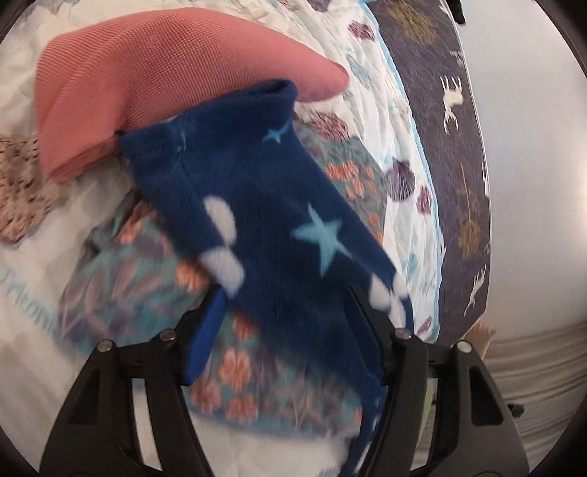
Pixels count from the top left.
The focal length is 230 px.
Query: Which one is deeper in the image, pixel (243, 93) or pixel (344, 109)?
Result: pixel (344, 109)
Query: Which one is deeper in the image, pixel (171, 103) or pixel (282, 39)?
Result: pixel (282, 39)
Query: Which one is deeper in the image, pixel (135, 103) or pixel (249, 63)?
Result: pixel (249, 63)
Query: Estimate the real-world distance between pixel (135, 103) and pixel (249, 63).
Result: 7.2 cm
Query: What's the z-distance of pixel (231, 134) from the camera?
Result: 12.4 cm
